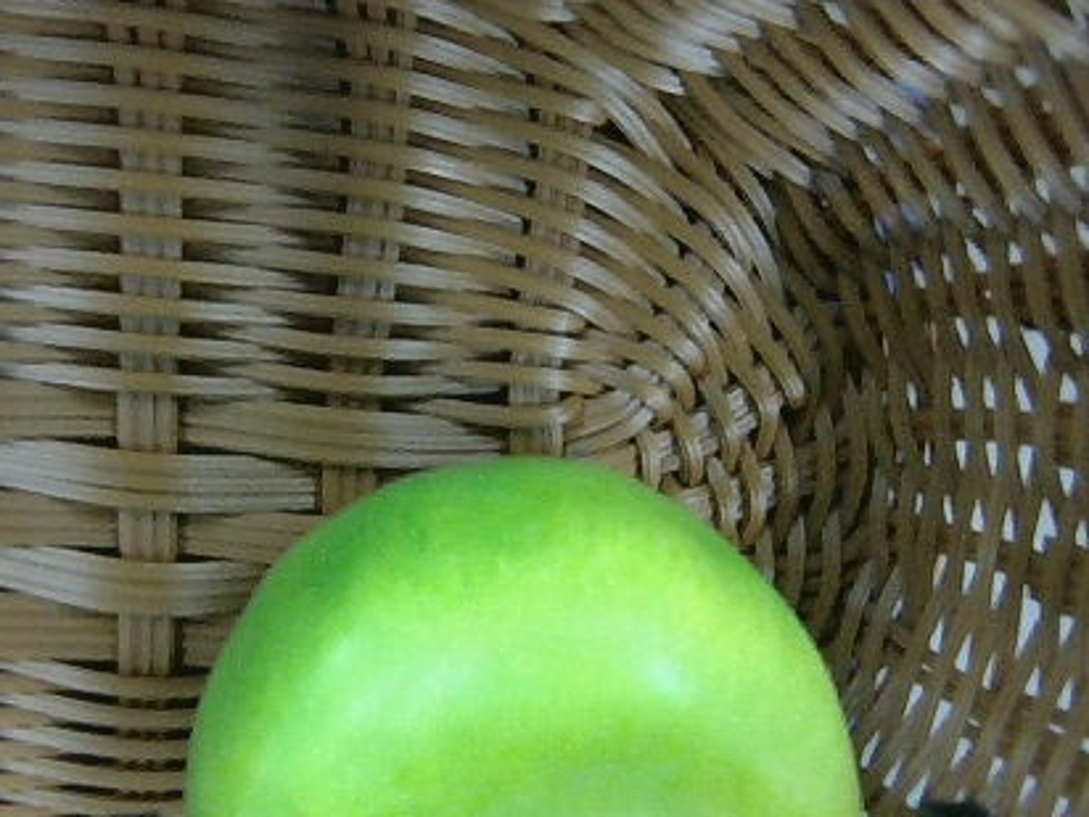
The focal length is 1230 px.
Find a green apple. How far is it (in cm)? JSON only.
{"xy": [522, 752], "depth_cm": 13.7}
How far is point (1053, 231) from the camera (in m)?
0.166
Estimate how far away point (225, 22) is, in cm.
17.5
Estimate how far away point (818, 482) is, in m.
0.206
